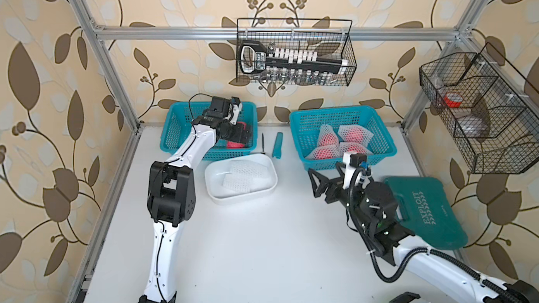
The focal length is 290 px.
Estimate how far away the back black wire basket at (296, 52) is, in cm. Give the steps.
Real size: about 22.0 cm
Edges: (295, 85), (297, 19)
Size in pixels = sqrt((297 - 295)^2 + (85 - 19)^2) = 66 px
Distance = focal length * real size / size in pixels = 290 * 22.0 / 66 = 96.7 cm
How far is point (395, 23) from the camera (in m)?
0.928
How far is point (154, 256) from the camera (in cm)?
64.7
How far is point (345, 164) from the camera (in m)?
0.698
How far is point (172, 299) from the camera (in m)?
0.675
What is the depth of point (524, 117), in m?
0.689
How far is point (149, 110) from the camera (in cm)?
121.9
